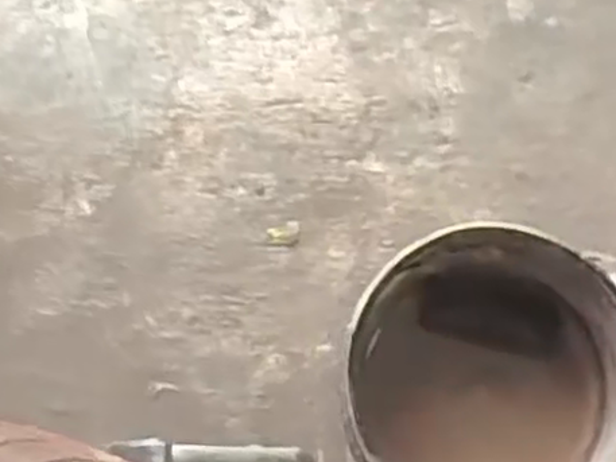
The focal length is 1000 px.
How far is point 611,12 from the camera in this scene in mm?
1411

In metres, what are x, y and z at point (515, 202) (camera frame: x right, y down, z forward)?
(0.284, -0.039, 1.368)

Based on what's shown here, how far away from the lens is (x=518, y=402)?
1278mm

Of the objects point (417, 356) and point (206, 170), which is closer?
point (417, 356)

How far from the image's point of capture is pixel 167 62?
54.41 inches

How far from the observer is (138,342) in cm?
133.0

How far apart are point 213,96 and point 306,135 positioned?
0.451 ft

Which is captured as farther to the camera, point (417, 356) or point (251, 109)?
point (251, 109)

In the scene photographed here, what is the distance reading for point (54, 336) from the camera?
132.9 cm

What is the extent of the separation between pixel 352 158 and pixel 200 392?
37.9 centimetres

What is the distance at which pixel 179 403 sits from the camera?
4.342 feet

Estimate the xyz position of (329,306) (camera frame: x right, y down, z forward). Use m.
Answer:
(0.029, 0.102, 1.351)

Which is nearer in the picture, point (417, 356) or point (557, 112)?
point (417, 356)

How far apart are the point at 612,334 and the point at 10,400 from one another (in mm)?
762

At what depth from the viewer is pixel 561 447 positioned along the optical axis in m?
1.30

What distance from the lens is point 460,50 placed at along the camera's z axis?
141.9 cm

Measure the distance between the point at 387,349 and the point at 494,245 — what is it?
22.6 cm

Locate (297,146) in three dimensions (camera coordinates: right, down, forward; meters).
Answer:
(-0.015, -0.117, 1.388)

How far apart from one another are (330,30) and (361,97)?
0.11 m

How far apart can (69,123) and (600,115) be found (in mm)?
712

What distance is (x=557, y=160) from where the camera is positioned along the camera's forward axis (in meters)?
1.38
